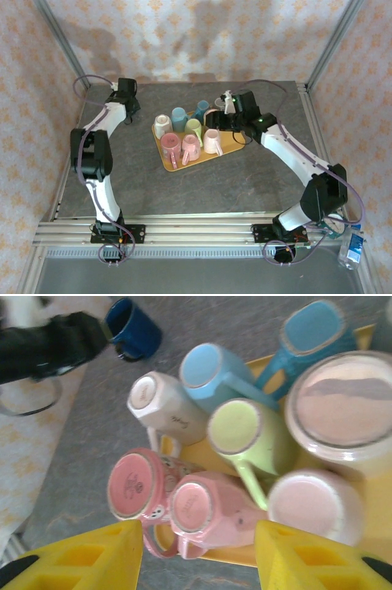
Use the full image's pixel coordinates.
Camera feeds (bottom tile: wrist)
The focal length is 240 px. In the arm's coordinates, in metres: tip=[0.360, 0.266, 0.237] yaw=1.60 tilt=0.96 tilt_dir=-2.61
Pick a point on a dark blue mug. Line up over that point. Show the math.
Dark blue mug: at (131, 327)
Going straight down, the gripper lands at: (311, 528)
Offset right in the picture ≈ -0.232 m
Offset up in the picture ≈ 0.342 m
Picture right, in the arm's axes = (cos(yaw), sin(yaw)) = (cos(1.60), sin(1.60)) = (-0.029, 1.000)
Picture up, in the arm's axes = (-sin(yaw), cos(yaw)) = (-1.000, -0.029)
Move = offset right * picture right + offset up * picture up = -0.232 * (-0.029, 1.000) + 0.342 * (-1.000, -0.029) = (-0.335, -0.242) m
New position = tip + move = (0.360, 0.266) + (-0.335, -0.242) = (0.025, 0.024) m
Distance to move = sqrt((-0.335)^2 + (-0.242)^2) = 0.413 m
Lined up before the move (within 0.02 m)? 0.413 >= 0.02, so no
